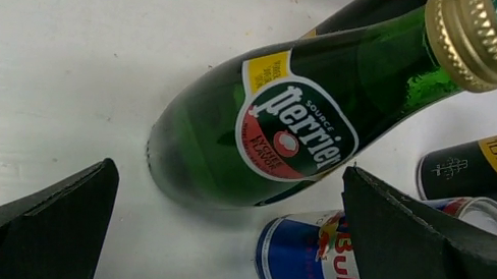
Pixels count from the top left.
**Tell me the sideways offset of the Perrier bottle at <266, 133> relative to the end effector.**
1.4 cm to the right.

